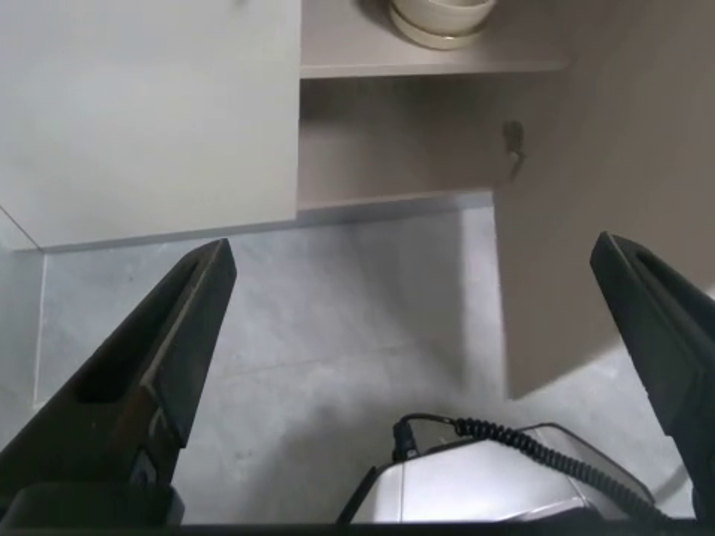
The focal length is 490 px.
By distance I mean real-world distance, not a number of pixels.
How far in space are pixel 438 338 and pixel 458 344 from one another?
0.125 ft

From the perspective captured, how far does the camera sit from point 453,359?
877 mm

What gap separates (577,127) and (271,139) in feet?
1.39

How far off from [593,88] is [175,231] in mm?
652

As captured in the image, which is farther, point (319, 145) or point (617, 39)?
point (319, 145)

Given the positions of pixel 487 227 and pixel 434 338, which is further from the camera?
pixel 487 227

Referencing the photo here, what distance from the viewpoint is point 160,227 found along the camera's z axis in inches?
30.35

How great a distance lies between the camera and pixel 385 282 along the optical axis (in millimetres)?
929

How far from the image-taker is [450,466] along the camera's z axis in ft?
1.82

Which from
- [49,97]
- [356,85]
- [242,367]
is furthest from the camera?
[356,85]

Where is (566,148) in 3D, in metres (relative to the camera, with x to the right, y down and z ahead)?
(0.307, -0.175, 0.694)

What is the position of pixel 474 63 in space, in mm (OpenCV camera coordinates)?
(150, -261, 612)

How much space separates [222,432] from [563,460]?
0.50m

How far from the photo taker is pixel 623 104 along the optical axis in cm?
58.5

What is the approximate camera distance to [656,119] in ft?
1.78

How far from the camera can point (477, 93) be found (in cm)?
91.4

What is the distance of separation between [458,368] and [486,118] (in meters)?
0.46

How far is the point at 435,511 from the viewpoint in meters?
0.53

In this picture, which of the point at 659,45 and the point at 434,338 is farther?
the point at 434,338

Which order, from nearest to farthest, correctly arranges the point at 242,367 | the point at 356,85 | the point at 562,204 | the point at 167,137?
the point at 167,137, the point at 562,204, the point at 242,367, the point at 356,85

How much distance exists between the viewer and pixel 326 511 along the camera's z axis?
0.74 metres

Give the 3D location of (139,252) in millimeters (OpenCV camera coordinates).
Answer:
(-388, -28, 887)

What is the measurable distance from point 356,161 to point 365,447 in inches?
19.10
